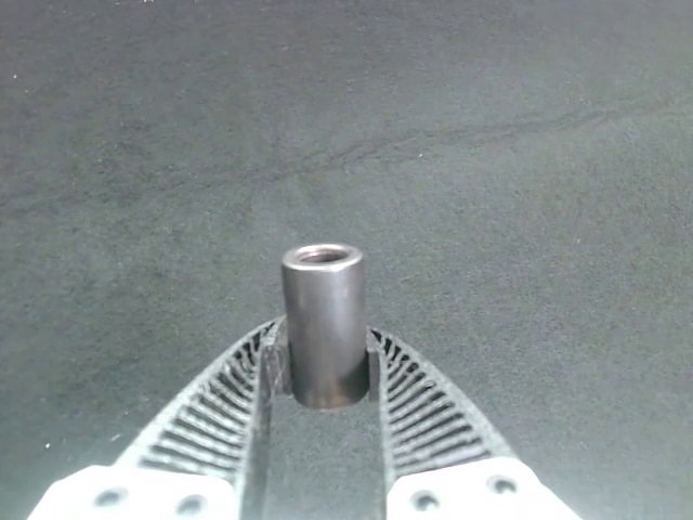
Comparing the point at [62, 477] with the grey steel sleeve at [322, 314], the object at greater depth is the point at [62, 477].
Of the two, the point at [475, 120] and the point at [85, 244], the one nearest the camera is the point at [85, 244].
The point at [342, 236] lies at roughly 24.7 cm from the camera.
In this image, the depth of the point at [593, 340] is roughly 24.7 cm.
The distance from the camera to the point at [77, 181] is 23.6 cm.
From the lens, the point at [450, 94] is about 30.7 cm away.
